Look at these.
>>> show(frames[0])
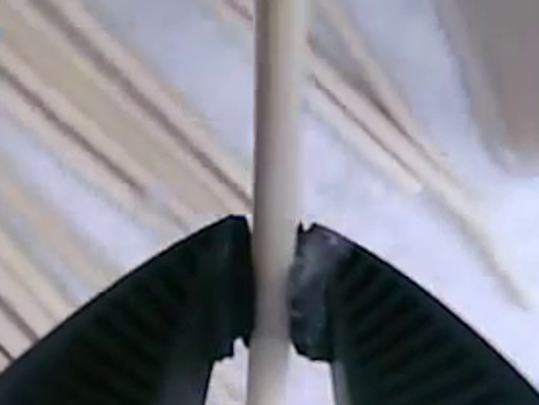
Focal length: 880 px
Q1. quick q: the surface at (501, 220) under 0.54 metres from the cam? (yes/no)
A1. Yes

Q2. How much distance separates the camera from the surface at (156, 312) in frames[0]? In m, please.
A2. 0.114 metres

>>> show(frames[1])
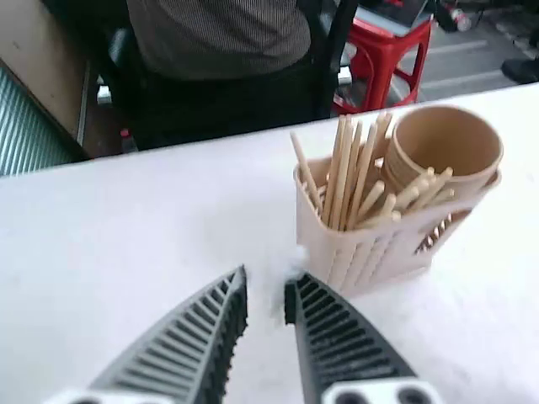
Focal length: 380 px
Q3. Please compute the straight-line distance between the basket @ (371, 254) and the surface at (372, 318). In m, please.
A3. 0.084 metres

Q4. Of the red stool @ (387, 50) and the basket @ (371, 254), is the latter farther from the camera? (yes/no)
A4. No

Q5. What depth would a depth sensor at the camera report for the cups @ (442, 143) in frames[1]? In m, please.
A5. 0.330 metres

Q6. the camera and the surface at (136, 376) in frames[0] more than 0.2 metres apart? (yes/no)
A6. No

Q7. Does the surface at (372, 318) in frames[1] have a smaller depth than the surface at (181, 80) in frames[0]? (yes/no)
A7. No

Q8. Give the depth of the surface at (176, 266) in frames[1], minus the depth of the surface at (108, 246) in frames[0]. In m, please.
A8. 0.161 metres

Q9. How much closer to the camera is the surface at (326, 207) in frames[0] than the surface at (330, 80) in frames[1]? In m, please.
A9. 0.500 metres

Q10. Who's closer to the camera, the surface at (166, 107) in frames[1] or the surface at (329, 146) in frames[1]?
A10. The surface at (329, 146) in frames[1]

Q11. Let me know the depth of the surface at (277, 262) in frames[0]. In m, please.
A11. 0.132 metres

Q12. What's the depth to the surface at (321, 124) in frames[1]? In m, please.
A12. 0.562 metres

